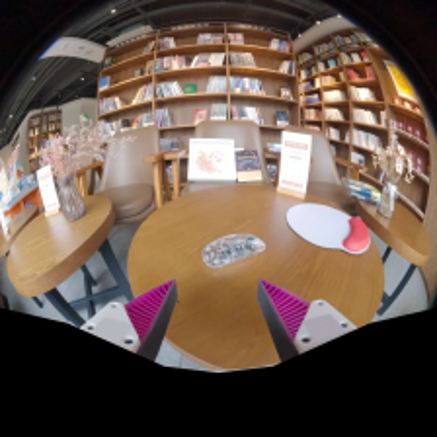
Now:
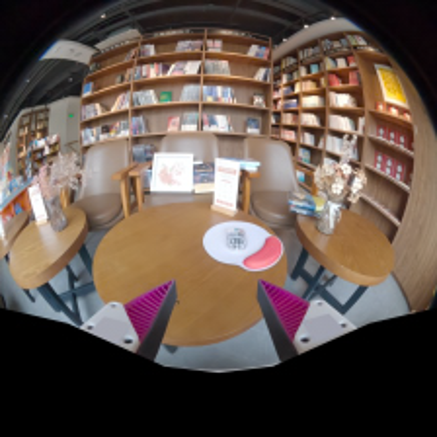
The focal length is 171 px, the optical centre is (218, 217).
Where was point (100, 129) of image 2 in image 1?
[120, 123]
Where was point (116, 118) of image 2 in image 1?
[137, 111]
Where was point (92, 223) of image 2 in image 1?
[118, 214]
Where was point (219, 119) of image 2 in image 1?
[248, 112]
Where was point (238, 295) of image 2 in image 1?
[356, 283]
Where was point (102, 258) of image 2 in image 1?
[143, 252]
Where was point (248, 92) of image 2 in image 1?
[274, 85]
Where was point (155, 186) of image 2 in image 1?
[192, 173]
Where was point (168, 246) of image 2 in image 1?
[246, 231]
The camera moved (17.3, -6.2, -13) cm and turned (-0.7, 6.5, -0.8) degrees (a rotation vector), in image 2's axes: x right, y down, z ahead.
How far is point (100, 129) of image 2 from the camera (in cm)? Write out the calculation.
Match in image 1: (120, 123)
Lens distortion: too large to triangulate
Estimated depth ≈ 164.4 cm
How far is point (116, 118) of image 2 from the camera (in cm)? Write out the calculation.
Match in image 1: (137, 111)
Lens distortion: too large to triangulate
Estimated depth ≈ 172.8 cm
